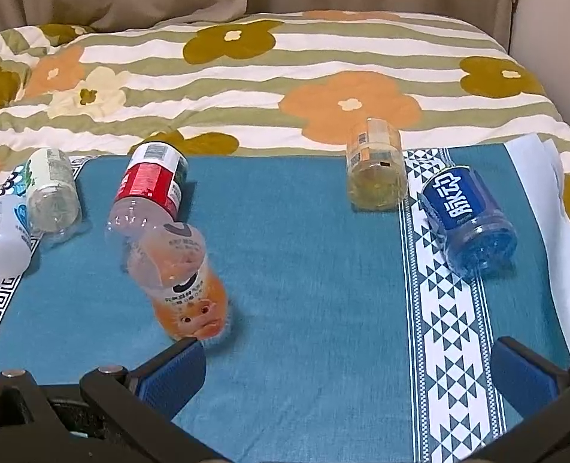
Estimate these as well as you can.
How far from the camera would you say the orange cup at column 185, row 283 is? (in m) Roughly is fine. 0.30m
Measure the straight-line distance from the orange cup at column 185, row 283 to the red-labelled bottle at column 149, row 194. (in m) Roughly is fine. 0.14m
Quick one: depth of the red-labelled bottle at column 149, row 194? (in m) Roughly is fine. 0.40m
